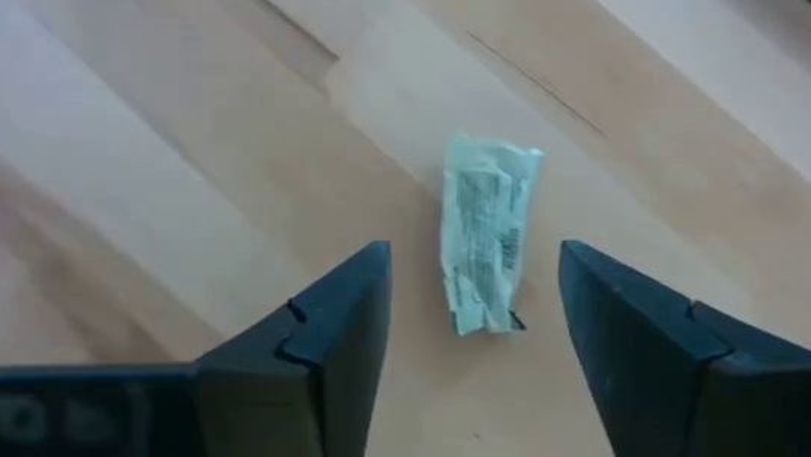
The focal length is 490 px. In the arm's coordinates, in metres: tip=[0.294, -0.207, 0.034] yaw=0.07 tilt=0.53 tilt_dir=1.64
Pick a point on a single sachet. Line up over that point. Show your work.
Single sachet: at (488, 230)
Spot straight below the gripper: (475, 268)
Error right in the picture ≈ 0.004 m
Error up in the picture ≈ 0.011 m
Picture right, in the arm's axes = (cos(yaw), sin(yaw)) = (cos(0.07), sin(0.07)) = (0.998, 0.070)
Picture up, in the arm's axes = (-sin(yaw), cos(yaw)) = (-0.070, 0.998)
Move = error right * picture right + error up * picture up = 0.004 * (0.998, 0.070) + 0.011 * (-0.070, 0.998) = (0.003, 0.011) m
Target = tip + move = (0.294, -0.207) + (0.003, 0.011) = (0.297, -0.196) m
Distance to move = sqrt(0.003^2 + 0.011^2) = 0.011 m
Lined up to begin with (within 0.02 m)? 0.011 < 0.02, so yes
